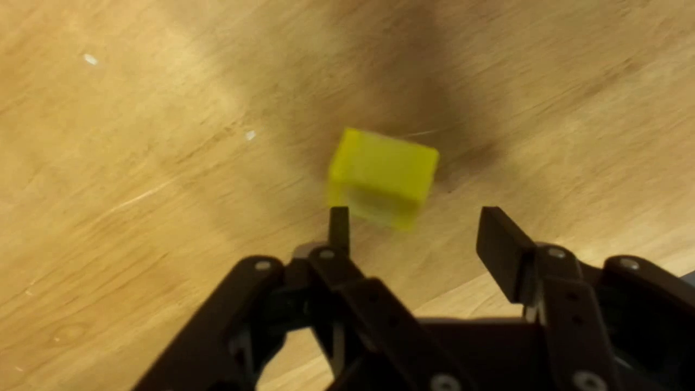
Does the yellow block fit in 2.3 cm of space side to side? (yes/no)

No

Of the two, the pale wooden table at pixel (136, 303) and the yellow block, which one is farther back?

pale wooden table

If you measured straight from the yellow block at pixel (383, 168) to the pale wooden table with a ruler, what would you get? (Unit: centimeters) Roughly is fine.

18

